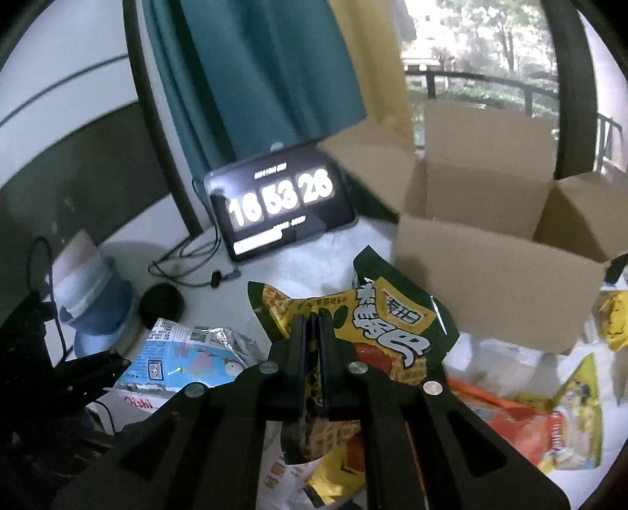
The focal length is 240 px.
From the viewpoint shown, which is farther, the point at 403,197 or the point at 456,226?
the point at 403,197

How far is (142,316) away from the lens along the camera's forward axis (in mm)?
313

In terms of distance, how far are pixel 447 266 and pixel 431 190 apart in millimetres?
245

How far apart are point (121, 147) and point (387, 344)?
56.7 cm

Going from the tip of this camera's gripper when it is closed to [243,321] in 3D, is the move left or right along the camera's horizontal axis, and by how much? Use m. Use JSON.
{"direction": "left", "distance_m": 0.100}

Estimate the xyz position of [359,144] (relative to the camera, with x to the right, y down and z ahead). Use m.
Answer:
(0.061, -0.145, 0.285)

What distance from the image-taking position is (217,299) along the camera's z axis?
37.1cm

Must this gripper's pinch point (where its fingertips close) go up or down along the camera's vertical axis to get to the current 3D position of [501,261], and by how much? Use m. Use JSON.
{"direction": "up", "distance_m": 0.032}

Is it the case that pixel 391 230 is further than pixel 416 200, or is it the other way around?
pixel 391 230

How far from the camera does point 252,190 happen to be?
1.374 ft

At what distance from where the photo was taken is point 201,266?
440 millimetres

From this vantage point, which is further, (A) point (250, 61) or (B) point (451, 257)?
(A) point (250, 61)

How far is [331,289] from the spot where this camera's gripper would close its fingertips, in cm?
22.1

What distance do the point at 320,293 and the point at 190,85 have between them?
510 mm

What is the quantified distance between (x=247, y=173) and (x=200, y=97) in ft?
0.786

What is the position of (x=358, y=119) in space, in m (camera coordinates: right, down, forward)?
(0.083, -0.246, 0.377)

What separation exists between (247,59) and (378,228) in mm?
401

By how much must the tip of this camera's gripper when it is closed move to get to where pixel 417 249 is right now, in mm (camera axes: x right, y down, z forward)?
(103, -44, 95)

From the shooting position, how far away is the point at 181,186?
1.671ft

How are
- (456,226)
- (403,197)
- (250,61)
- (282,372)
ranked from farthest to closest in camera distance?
(250,61) → (403,197) → (456,226) → (282,372)

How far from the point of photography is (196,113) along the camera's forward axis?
42.4cm

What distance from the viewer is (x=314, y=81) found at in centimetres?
33.1

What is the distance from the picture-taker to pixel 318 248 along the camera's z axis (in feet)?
1.404

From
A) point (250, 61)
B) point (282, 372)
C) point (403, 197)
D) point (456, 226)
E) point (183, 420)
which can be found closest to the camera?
point (183, 420)

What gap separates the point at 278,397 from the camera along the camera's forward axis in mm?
69

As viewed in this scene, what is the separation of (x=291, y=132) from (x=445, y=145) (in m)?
0.286

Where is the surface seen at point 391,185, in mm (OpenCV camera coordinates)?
(93, -84, 263)
